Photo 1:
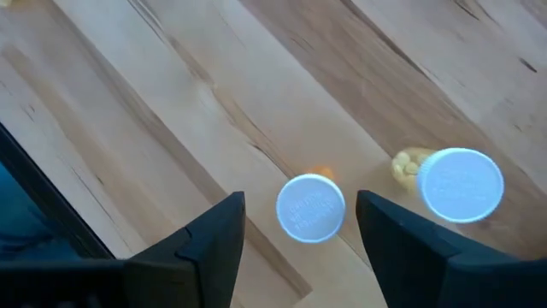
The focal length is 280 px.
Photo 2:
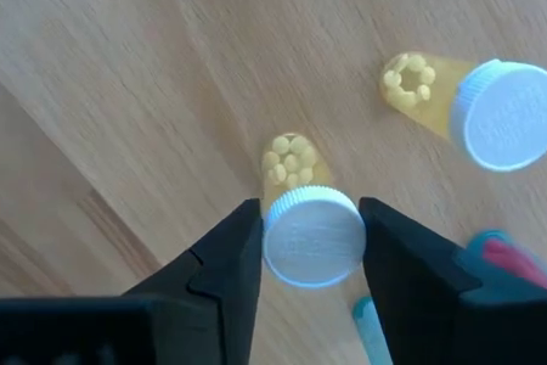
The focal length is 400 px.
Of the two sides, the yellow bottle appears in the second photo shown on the right.
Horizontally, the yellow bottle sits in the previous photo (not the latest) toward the right.
